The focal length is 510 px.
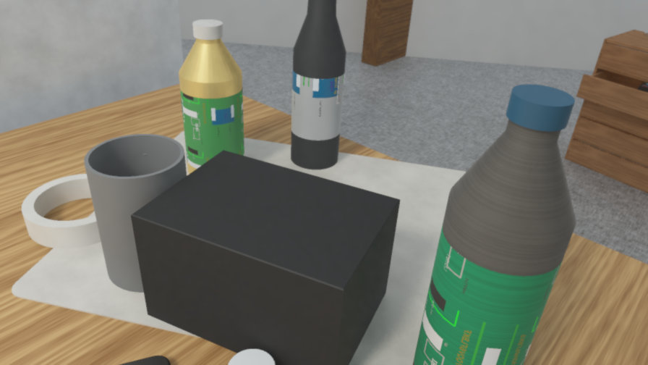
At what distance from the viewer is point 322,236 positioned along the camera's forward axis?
0.35m

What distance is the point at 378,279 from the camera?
0.40 meters

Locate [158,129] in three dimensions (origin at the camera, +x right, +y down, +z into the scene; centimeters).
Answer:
(-22.6, -7.2, 69.8)

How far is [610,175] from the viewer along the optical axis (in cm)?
195.4

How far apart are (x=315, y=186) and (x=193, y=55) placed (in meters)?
0.22

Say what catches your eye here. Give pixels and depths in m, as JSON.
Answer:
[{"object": "box", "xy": [267, 259], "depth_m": 0.324}, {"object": "bottle", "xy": [501, 240], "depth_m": 0.264}]

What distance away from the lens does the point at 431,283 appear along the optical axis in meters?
0.33

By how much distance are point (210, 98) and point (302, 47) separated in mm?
114

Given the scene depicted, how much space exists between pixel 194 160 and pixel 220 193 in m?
0.20

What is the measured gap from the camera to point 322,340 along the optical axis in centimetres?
33.3

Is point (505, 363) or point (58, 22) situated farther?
point (58, 22)

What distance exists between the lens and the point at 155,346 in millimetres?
384

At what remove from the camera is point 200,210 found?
1.202 ft

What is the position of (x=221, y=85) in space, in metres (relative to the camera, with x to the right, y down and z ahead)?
(-0.106, -0.100, 0.530)

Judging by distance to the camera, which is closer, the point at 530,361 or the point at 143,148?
the point at 530,361

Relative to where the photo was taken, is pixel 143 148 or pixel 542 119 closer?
pixel 542 119

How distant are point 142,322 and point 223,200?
0.394 feet

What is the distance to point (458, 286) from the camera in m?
0.29
